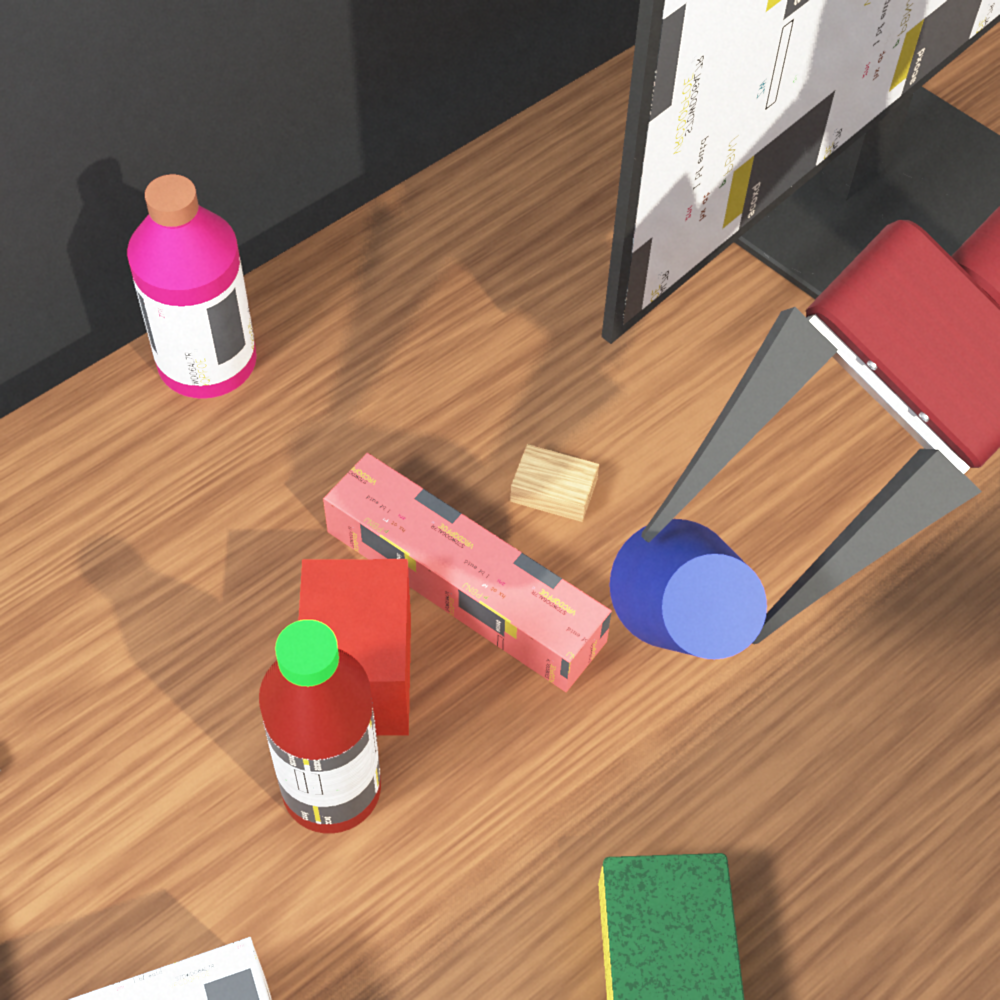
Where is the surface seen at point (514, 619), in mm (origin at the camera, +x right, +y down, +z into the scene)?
(9, 70, 956)

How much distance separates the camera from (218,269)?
39.29 inches

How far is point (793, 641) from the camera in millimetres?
999

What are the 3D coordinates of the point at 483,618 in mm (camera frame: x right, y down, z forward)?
(-10, 71, 976)

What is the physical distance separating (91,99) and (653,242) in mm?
371

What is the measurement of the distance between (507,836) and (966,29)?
0.633 meters

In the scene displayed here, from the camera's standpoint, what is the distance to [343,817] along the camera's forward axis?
35.84 inches

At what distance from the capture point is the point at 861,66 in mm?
1014

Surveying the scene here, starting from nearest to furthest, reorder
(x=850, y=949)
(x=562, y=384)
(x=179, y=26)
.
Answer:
1. (x=850, y=949)
2. (x=179, y=26)
3. (x=562, y=384)

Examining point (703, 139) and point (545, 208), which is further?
point (545, 208)

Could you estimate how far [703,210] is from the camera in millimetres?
971

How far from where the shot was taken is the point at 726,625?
2.316 ft

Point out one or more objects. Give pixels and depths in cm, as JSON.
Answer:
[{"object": "cup", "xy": [687, 592], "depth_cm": 70.4}, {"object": "bottle", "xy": [321, 730], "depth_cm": 81.8}]

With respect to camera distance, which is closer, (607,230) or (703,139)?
(703,139)

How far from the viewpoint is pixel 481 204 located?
1186 mm

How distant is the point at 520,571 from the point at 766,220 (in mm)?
361

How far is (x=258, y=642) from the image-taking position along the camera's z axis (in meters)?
0.992

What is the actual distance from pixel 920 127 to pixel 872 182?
0.071 metres
